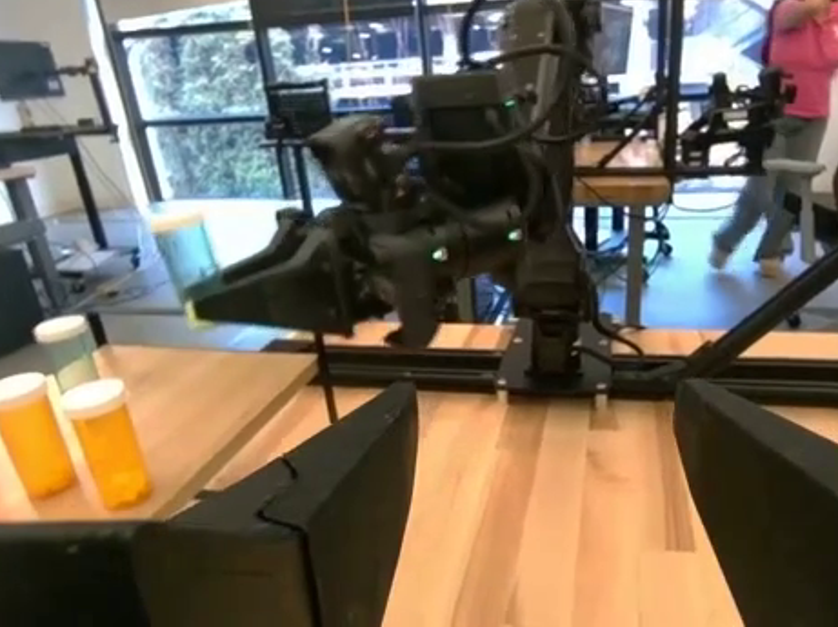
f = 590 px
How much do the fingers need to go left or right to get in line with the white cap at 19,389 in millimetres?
left by 246 millimeters
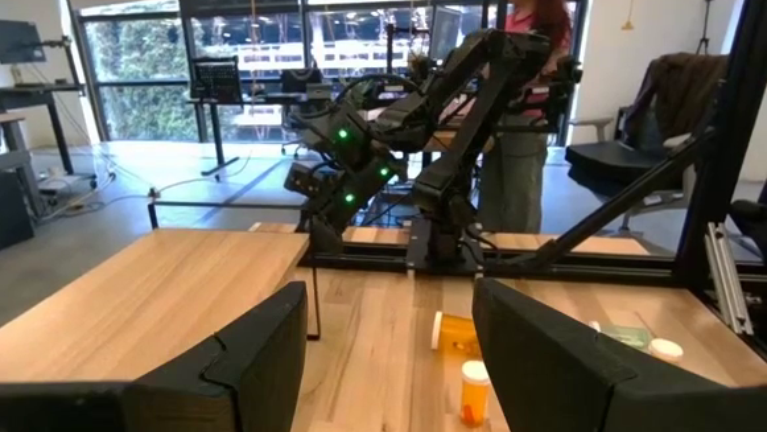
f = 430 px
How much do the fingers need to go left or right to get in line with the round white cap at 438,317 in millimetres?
right by 96 millimeters
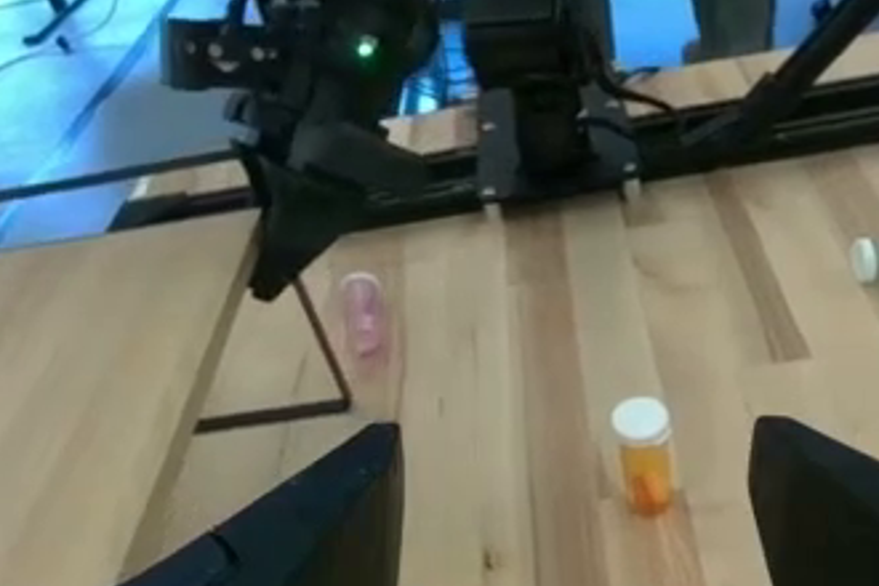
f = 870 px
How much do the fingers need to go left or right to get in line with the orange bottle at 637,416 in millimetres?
right by 56 millimeters
